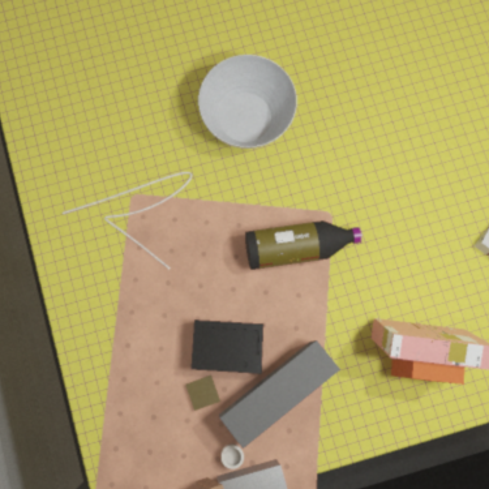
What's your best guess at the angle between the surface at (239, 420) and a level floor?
0°.
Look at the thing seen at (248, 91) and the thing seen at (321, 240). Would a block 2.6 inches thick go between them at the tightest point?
Yes.
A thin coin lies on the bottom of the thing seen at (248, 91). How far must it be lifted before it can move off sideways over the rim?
3.1 inches.
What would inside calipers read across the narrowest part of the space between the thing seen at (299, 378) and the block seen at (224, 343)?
0.4 inches.
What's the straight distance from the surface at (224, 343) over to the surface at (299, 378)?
5.5 inches.
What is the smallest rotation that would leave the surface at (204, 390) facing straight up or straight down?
0°.
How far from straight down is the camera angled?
11°.
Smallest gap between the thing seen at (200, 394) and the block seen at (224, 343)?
0.3 inches.
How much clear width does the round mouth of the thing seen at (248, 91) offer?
6.8 inches.
